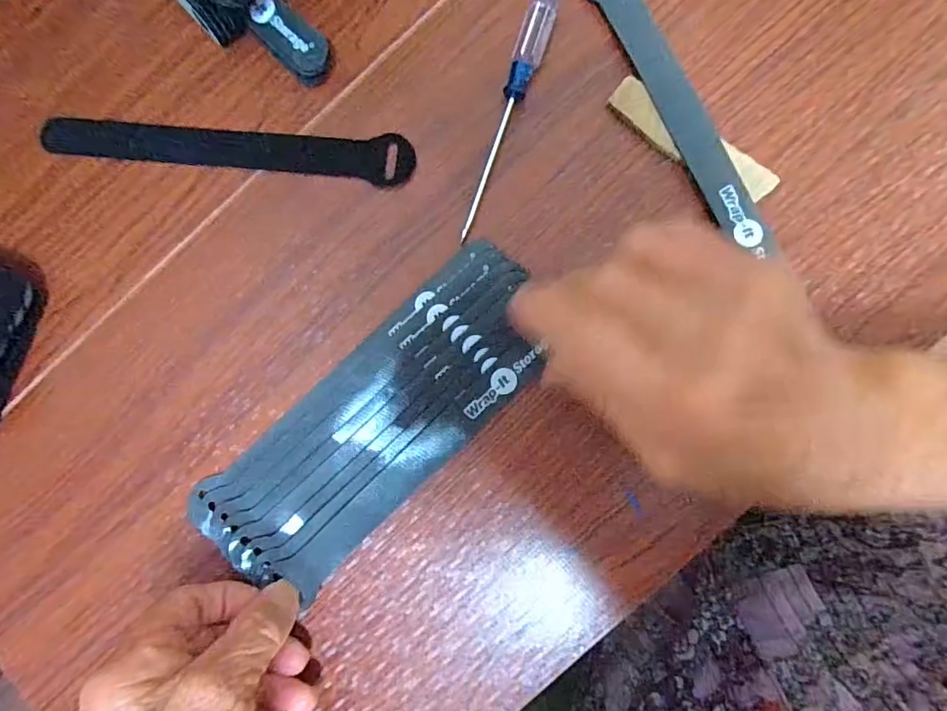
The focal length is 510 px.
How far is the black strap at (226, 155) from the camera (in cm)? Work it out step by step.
Edge pixels: (39, 141), (415, 162)
Real size ≈ 19.7 cm
Size in the image = √((415 - 39)² + (162 - 141)²) = 377 px
Distance = focal length · real size / size in the image = 510 · 19.7 / 377 = 26.6 cm
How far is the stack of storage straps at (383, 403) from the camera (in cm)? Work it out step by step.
Edge pixels: (229, 566), (525, 270)
Real size ≈ 20.6 cm
Size in the image = √((525 - 229)² + (566 - 270)²) = 419 px
Distance = focal length · real size / size in the image = 510 · 20.6 / 419 = 25.1 cm
